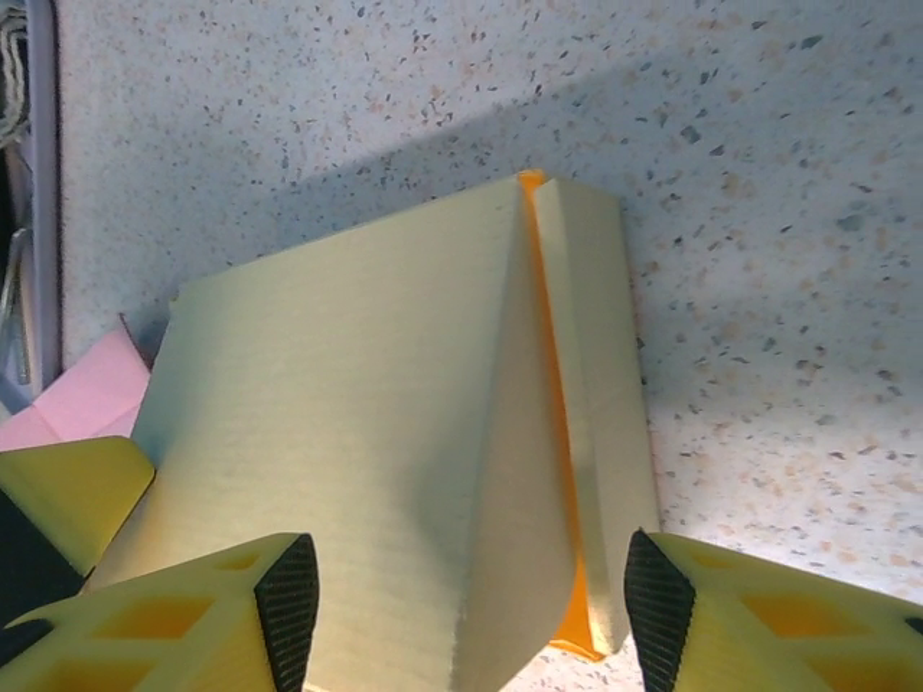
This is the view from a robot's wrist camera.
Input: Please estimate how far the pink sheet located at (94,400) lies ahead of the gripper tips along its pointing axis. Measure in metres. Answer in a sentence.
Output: Counting only the direction the gripper points, the pink sheet located at (94,400) is ahead of the jaw tips by 0.212 metres.
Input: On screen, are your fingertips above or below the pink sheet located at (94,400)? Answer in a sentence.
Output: The fingertips appear below the pink sheet located at (94,400) in the photo.
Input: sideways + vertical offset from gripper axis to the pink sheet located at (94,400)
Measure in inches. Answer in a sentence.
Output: It's 8.6 inches left and 3.9 inches down in the gripper's frame.
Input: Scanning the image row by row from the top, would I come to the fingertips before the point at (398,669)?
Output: Yes.
